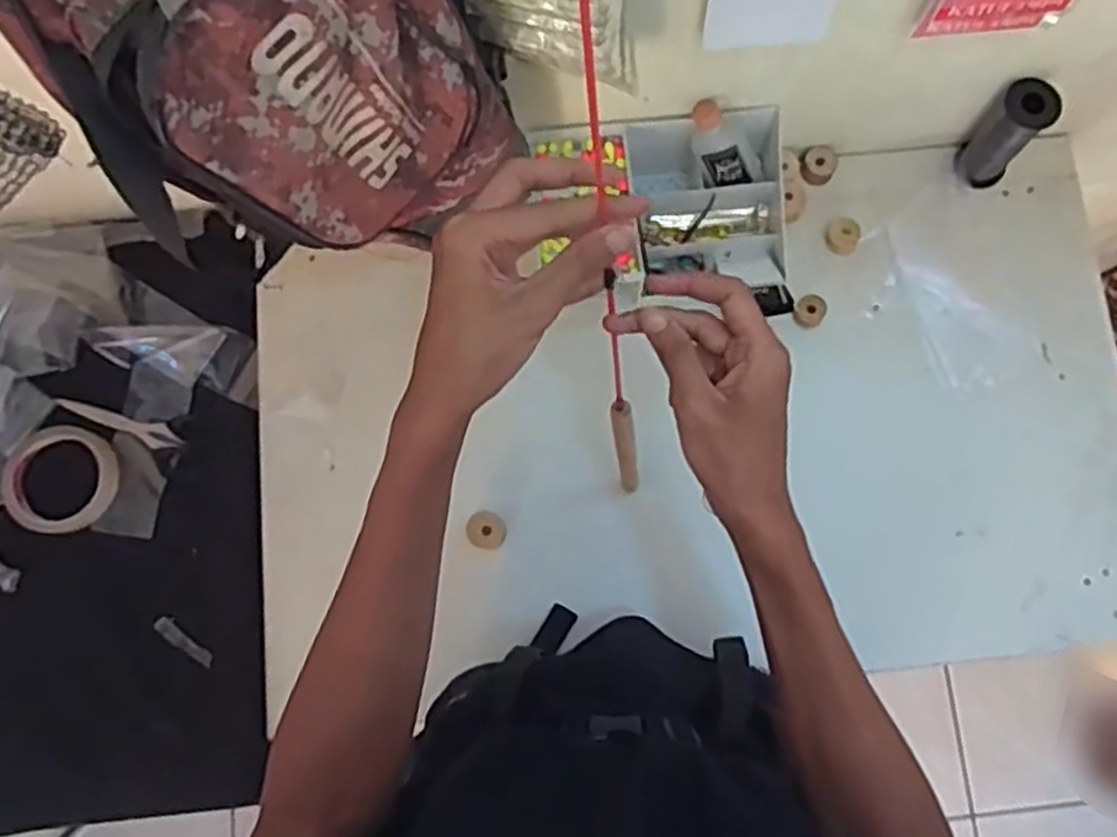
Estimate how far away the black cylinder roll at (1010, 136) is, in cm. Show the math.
Edges: (1050, 84), (959, 178)
Physical size ≈ 12.5 cm
Size in pixels = √((1050 − 959)² + (178 − 84)²) = 131 px
Focal length ≈ 850 px
Depth = focal length × physical size / size in pixels = 850 × 12.5 / 131 = 81.1 cm
